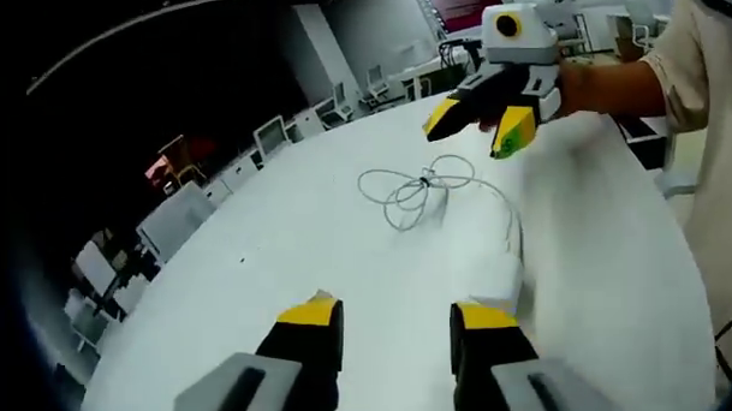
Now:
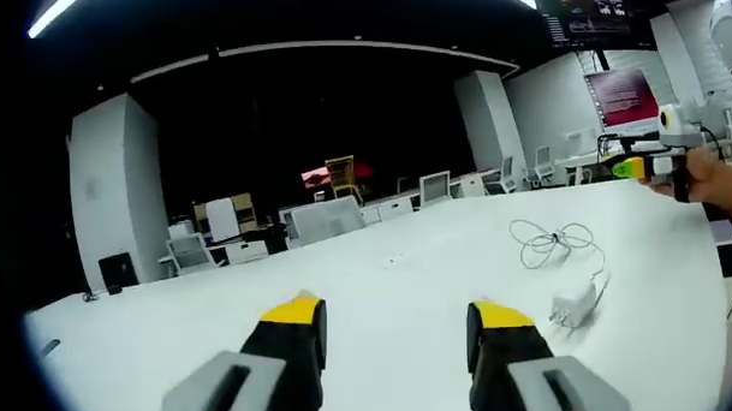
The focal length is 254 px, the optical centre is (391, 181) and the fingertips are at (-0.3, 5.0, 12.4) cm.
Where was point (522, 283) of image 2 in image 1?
[397, 252]
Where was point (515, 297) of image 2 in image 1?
[399, 274]
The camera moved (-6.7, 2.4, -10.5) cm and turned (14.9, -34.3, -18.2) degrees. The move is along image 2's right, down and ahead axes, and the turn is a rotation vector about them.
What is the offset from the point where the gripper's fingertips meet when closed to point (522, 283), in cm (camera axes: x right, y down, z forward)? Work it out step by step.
Match in image 1: (397, 252)
Lens distortion: too large to triangulate
Depth ≈ 29.5 cm
Right of the camera ≈ 17.9 cm
Down from the camera ≈ 13.9 cm
Offset = (right, down, depth) - fingertips = (17.9, 13.9, 29.5) - (-0.3, 5.0, 12.4) = (18.2, 8.9, 17.1) cm
Would closing now pinch that exact spot? no
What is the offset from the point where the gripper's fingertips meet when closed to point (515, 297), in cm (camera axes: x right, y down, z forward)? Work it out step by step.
Match in image 1: (399, 274)
Lens distortion: too large to triangulate
Depth ≈ 26.7 cm
Right of the camera ≈ 15.4 cm
Down from the camera ≈ 14.5 cm
Offset = (right, down, depth) - fingertips = (15.4, 14.5, 26.7) - (-0.3, 5.0, 12.4) = (15.7, 9.5, 14.3) cm
Would closing now pinch that exact spot? no
